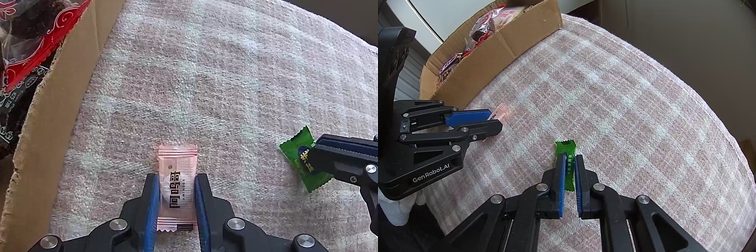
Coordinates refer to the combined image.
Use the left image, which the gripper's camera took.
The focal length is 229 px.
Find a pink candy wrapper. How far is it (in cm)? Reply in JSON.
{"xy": [177, 167], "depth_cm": 11.9}
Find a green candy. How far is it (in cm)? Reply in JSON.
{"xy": [297, 150], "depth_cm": 14.2}
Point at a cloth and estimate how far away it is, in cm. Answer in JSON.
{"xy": [237, 68], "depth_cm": 16.5}
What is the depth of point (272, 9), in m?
0.196
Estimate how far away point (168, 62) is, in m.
0.157
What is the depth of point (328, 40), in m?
0.198
